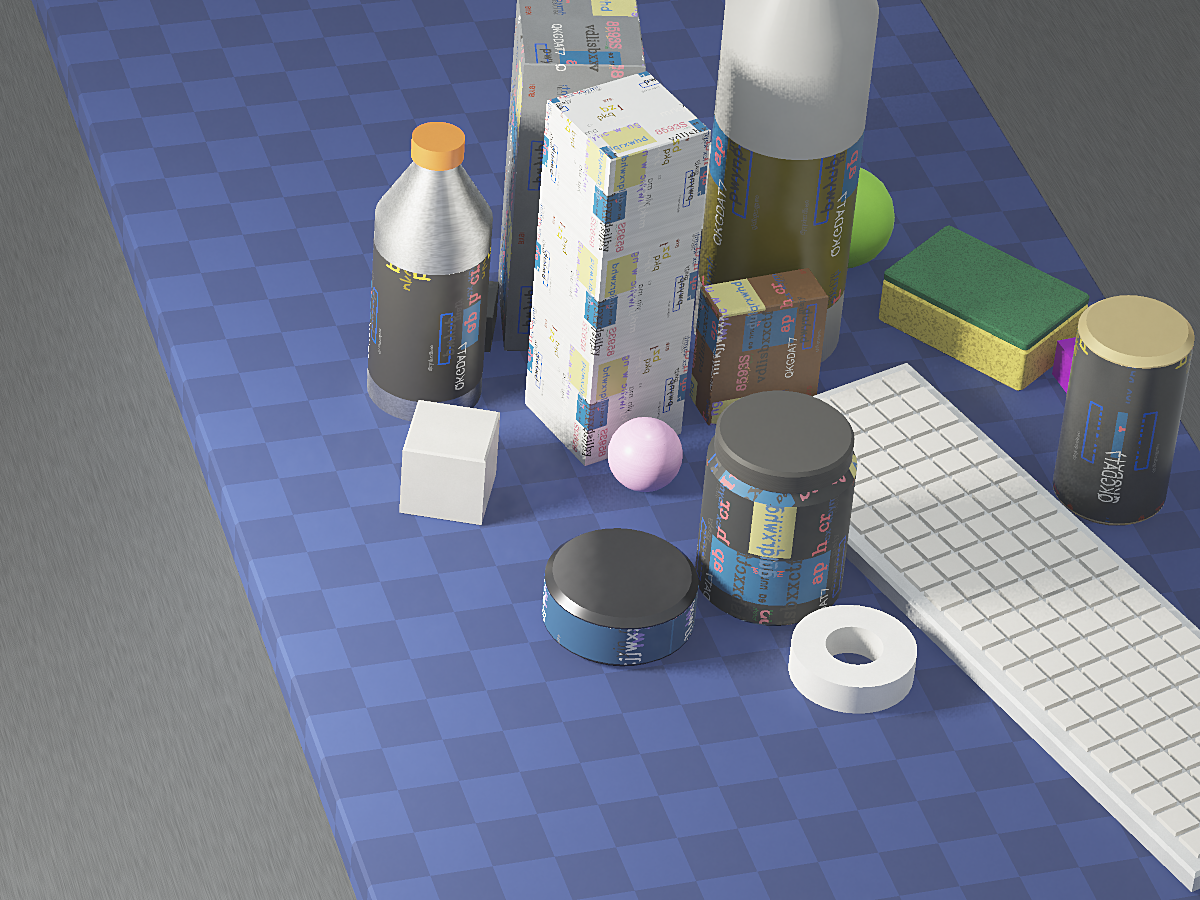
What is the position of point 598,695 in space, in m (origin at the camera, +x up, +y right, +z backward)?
(-0.134, -0.001, -2.593)

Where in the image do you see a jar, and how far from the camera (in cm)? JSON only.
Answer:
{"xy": [776, 508], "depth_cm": 258.9}

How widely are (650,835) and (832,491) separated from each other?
225 mm

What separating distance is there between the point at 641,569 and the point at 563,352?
0.167m

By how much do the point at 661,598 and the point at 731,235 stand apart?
274 mm

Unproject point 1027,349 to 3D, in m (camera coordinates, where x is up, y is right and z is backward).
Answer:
(0.059, 0.252, -2.813)

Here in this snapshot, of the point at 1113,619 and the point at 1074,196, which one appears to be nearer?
the point at 1113,619

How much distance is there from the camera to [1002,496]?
2726 millimetres

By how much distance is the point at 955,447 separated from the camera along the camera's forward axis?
276.2 cm

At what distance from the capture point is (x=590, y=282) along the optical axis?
2676 millimetres

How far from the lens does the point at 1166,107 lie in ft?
14.522

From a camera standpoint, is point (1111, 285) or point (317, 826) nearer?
point (317, 826)

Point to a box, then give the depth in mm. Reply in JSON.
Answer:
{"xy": [615, 261], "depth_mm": 2664}

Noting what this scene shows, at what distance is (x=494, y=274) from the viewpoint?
2.890m

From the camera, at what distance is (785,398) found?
2.631 metres

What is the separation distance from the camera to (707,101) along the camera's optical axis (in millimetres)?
3053

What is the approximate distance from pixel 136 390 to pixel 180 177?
1053 mm

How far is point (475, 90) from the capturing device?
119.86 inches

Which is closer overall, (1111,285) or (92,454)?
(92,454)
